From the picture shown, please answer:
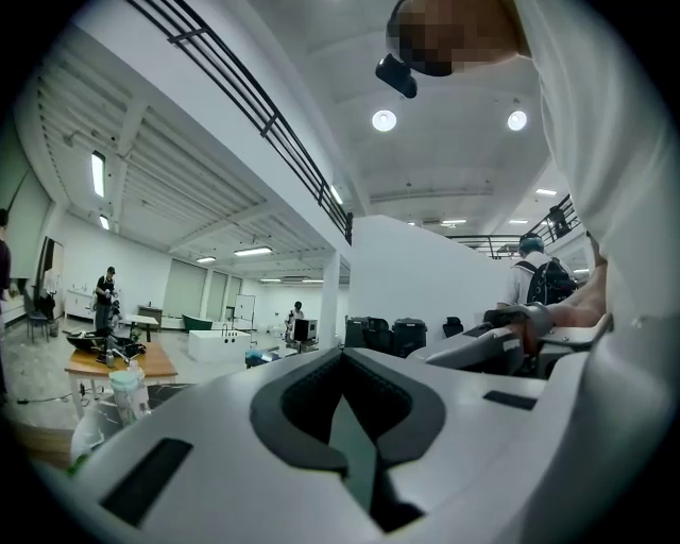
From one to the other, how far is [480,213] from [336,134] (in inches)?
315.14

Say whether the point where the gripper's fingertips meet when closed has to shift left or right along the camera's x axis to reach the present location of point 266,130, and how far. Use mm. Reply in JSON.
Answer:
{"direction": "left", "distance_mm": 959}

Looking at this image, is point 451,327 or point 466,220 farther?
point 466,220

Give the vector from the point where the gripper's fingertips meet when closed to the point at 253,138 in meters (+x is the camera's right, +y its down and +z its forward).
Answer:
(-0.896, -1.418, 1.131)

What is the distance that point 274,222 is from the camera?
2.81 m

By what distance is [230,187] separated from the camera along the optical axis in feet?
5.99

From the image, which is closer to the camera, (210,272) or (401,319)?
(401,319)

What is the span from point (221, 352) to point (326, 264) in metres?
3.42

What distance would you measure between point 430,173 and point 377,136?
8.548ft

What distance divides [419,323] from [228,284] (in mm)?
7035

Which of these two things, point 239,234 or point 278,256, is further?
point 278,256

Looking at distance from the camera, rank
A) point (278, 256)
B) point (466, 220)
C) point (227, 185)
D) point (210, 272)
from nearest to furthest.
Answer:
point (227, 185), point (278, 256), point (210, 272), point (466, 220)

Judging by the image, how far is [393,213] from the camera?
25.348ft

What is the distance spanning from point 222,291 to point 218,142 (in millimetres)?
6515

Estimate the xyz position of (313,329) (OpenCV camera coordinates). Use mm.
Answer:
(-638, 1417, 3736)

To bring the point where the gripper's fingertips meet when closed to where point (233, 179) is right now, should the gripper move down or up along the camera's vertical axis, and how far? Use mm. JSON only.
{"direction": "up", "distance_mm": 1258}

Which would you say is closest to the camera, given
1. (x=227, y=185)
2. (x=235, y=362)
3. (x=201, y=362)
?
(x=227, y=185)

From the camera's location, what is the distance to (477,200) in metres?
5.68

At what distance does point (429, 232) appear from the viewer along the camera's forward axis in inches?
147.98

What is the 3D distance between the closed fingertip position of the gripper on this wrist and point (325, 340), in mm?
3116

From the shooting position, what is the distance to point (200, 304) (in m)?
5.17

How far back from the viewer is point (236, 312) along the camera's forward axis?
561.7 cm

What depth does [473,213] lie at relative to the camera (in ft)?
21.69

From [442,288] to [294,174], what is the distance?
12.263 feet

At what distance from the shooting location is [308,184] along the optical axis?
8.882 ft

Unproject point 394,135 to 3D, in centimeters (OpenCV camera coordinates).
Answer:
(165.0, -414.0, 386.1)

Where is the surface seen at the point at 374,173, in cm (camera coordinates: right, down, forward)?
(129.8, -372.2, 546.2)
